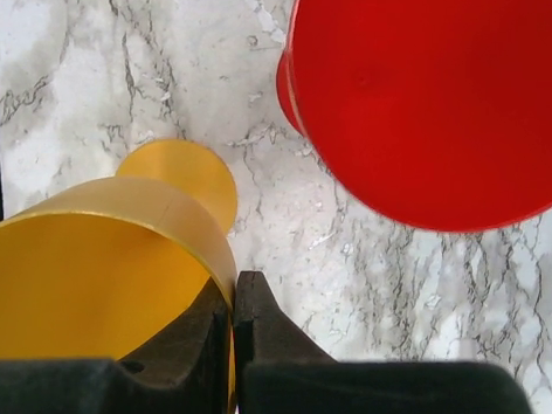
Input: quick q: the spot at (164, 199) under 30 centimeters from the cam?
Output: yes
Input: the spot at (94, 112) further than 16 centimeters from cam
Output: yes
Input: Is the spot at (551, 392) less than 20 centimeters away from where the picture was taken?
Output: no
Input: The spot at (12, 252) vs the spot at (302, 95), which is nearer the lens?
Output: the spot at (302, 95)
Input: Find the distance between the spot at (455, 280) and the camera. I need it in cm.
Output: about 30.0 centimeters
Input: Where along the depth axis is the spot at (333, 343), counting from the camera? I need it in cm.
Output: about 30.8 centimeters
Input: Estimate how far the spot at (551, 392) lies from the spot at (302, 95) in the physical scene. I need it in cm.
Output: about 32.8 centimeters
